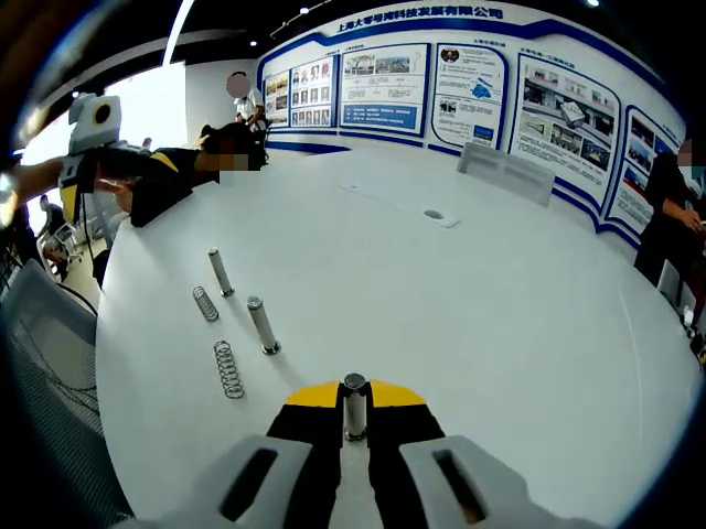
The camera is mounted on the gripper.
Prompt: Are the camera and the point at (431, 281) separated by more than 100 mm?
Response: yes

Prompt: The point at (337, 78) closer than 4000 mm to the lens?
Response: yes

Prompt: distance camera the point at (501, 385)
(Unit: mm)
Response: approx. 159 mm

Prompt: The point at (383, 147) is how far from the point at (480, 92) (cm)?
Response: approx. 125.7 cm

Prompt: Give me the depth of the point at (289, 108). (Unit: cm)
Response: approx. 299.3 cm

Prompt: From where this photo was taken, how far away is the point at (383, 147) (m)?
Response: approx. 2.312 m

